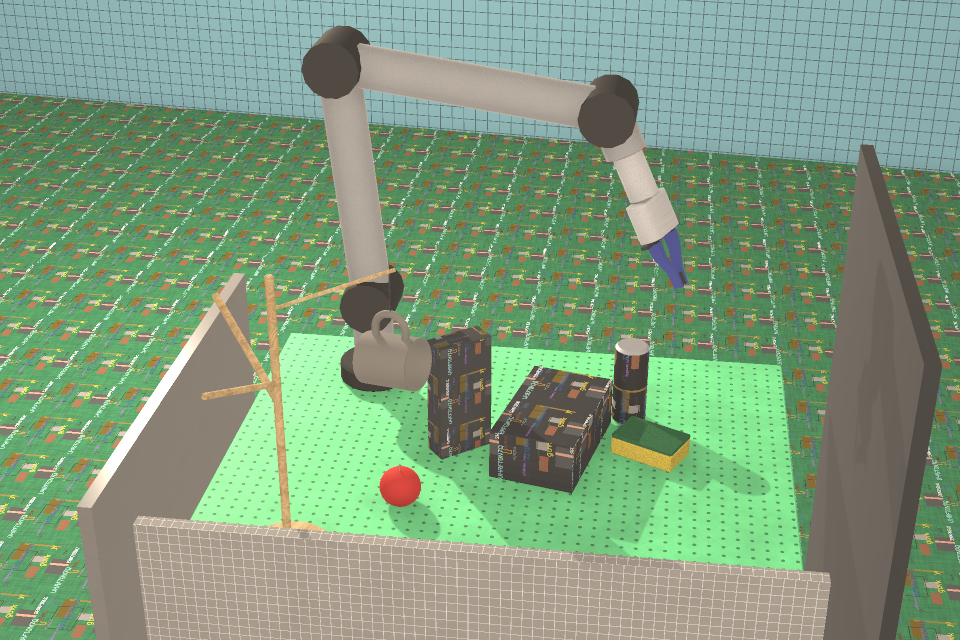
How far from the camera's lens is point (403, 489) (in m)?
2.034

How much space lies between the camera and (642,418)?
2264 millimetres

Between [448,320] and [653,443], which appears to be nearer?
[653,443]

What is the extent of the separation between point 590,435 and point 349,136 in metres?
0.582

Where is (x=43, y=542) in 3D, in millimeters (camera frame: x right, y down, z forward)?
(-922, 470, 3030)

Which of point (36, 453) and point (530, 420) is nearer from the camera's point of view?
point (530, 420)

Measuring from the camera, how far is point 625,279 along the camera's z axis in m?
4.182

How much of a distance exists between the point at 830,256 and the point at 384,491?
8.583 feet

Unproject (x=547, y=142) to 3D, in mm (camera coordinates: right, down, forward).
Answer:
(245, -644, 5205)

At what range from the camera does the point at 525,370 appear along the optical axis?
2424 millimetres

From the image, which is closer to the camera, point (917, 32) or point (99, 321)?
point (99, 321)

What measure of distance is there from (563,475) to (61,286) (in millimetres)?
2458

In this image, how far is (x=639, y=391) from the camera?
2.234 meters

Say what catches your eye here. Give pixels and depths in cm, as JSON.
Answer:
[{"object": "box", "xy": [550, 429], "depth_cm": 210.4}, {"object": "mug", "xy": [392, 356], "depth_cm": 179.1}]

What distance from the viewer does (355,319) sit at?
230.8 cm

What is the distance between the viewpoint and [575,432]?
209.6cm

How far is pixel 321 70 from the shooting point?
2125 millimetres

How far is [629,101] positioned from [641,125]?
3.042 meters
